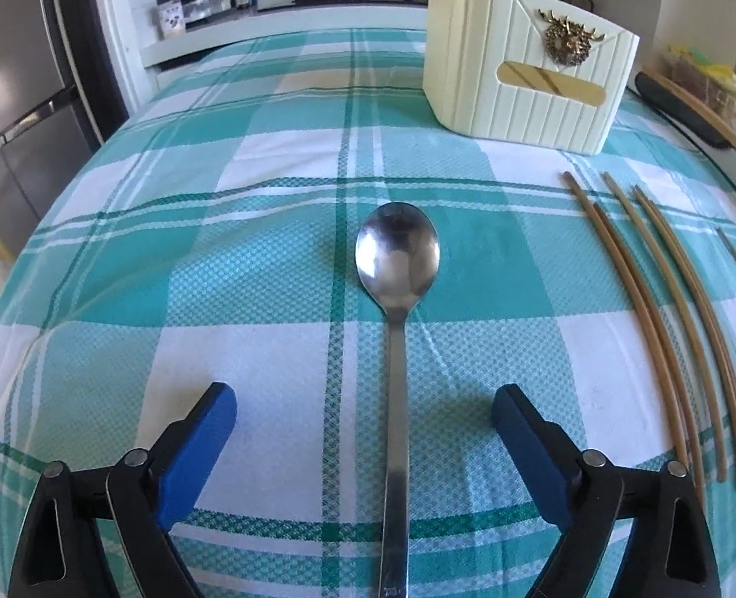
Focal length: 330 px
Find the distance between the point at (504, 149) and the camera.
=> It's 21.6 cm away.
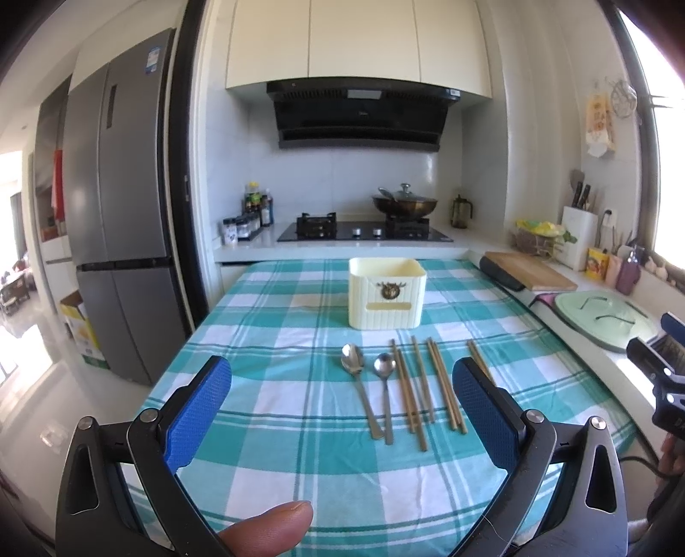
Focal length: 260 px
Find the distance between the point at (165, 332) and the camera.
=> It's 104.0 cm away.
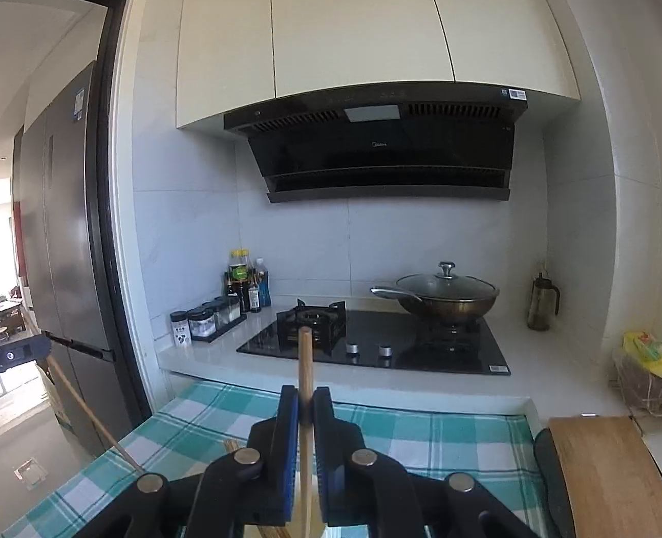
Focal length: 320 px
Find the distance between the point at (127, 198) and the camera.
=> It's 73.4 cm away.
